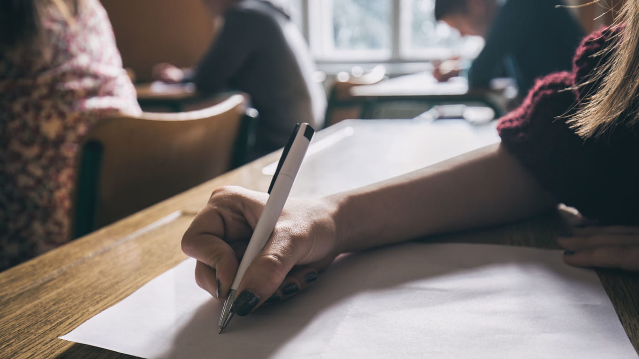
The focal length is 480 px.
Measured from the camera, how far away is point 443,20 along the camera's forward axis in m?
2.46

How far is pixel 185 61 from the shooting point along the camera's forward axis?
5.02 meters

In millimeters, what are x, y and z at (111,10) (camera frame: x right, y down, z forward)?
(-2129, -1738, 4871)

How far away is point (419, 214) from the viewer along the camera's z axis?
1.67 feet

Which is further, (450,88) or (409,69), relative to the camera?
(409,69)

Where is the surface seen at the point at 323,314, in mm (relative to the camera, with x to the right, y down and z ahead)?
(3, 102, 361)

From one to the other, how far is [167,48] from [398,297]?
5121mm

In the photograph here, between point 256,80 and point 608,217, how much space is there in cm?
186

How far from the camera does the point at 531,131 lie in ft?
1.69

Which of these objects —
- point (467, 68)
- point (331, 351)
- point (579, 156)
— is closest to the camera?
point (331, 351)

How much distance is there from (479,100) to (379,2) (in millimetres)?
2678

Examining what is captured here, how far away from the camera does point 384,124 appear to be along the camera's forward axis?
47.1 inches

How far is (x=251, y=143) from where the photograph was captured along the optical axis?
78.7 inches

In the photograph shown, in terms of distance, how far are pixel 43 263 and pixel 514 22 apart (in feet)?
6.88

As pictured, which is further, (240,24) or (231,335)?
(240,24)

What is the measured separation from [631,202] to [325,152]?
54 cm

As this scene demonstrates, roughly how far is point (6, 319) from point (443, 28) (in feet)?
15.0

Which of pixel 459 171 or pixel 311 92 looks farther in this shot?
pixel 311 92

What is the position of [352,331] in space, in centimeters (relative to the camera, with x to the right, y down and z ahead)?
(2, 11, 33)

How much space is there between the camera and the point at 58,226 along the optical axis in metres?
0.92

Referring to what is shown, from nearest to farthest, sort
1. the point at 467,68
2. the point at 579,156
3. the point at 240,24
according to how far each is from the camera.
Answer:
the point at 579,156 < the point at 240,24 < the point at 467,68

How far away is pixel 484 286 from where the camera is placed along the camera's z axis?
1.30 ft

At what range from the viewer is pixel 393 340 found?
32 cm
